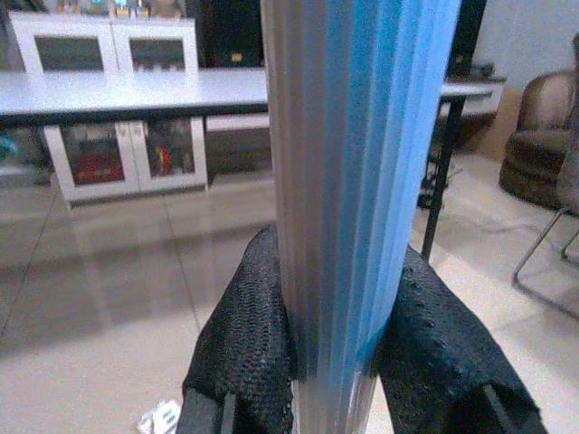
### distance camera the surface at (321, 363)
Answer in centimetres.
7.0

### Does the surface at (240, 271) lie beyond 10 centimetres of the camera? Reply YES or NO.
NO

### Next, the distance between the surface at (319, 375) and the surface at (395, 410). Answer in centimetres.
1.6

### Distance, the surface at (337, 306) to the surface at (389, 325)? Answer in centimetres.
1.5

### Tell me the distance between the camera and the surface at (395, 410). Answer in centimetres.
7.0

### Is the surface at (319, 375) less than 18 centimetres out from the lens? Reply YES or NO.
YES

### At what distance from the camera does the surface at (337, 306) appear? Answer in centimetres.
6.1

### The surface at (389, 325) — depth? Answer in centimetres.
7.0

